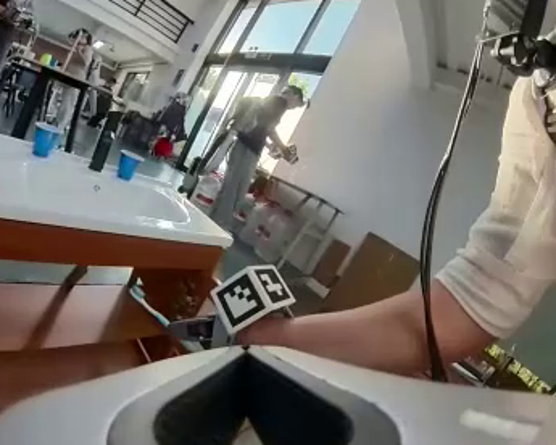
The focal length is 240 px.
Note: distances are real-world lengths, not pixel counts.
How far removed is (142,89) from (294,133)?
13.816ft

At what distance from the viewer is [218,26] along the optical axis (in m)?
4.431

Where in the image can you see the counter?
(57, 200)

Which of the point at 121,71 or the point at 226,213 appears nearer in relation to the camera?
the point at 226,213

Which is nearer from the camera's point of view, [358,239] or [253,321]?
[253,321]

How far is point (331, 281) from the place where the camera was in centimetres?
245.7

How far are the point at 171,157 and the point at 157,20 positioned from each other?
3419 mm

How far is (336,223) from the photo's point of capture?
2555 millimetres

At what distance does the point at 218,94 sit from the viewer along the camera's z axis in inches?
169.36

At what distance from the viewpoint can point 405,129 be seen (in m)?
2.316

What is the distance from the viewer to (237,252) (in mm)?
2094

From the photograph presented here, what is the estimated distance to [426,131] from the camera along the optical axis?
2.216m

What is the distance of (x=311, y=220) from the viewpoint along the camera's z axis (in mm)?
2279

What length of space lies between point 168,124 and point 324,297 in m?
4.207

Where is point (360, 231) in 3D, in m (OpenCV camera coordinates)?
(0.831, 0.087, 2.429)

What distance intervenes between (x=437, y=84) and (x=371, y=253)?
1.889 meters

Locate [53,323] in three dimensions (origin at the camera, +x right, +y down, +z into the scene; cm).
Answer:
(-54.7, 25.3, 42.6)

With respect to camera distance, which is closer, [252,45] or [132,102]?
[252,45]
